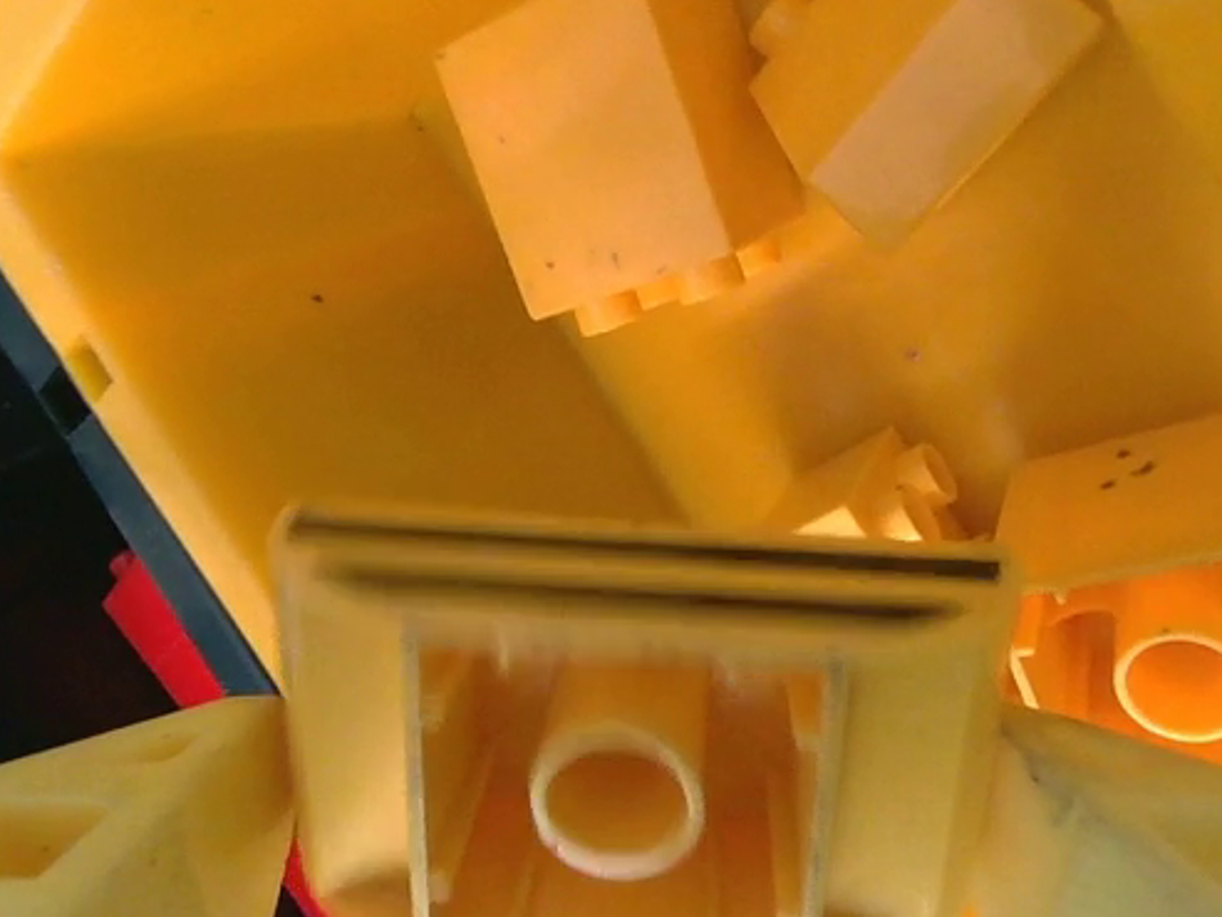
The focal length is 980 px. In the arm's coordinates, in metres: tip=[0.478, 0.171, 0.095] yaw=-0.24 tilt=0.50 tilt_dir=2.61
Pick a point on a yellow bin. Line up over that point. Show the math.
Yellow bin: pixel (122, 105)
Going straight down, the gripper lands at: (626, 749)
Offset right in the image ≈ -0.071 m
Offset up in the image ≈ 0.059 m
Image right, in the arm's axes = (cos(yaw), sin(yaw)) = (cos(-0.24), sin(-0.24)) = (0.971, -0.238)
Image up, in the arm's axes = (-sin(yaw), cos(yaw)) = (0.238, 0.971)
Move = offset right * image right + offset up * image up = -0.071 * (0.971, -0.238) + 0.059 * (0.238, 0.971) = (-0.055, 0.074) m
Goal = tip + move = (0.478, 0.171) + (-0.055, 0.074) = (0.423, 0.245) m
Distance to move = sqrt((-0.055)^2 + 0.074^2) = 0.092 m
Lined up already (within 0.02 m)? 0.092 >= 0.02, so no
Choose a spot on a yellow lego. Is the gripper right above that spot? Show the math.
Yellow lego: pixel (630, 677)
Going straight down, the gripper lands at: (626, 749)
Offset right in the image ≈ 0.007 m
Offset up in the image ≈ 0.019 m
Image right, in the arm's axes = (cos(yaw), sin(yaw)) = (cos(-0.24), sin(-0.24)) = (0.971, -0.238)
Image up, in the arm's axes = (-sin(yaw), cos(yaw)) = (0.238, 0.971)
Move = offset right * image right + offset up * image up = 0.007 * (0.971, -0.238) + 0.019 * (0.238, 0.971) = (0.011, 0.017) m
Goal = tip + move = (0.478, 0.171) + (0.011, 0.017) = (0.489, 0.188) m
Distance to move = sqrt(0.011^2 + 0.017^2) = 0.02025 m
Lined up (within 0.02 m)? 0.02025 >= 0.02, so no
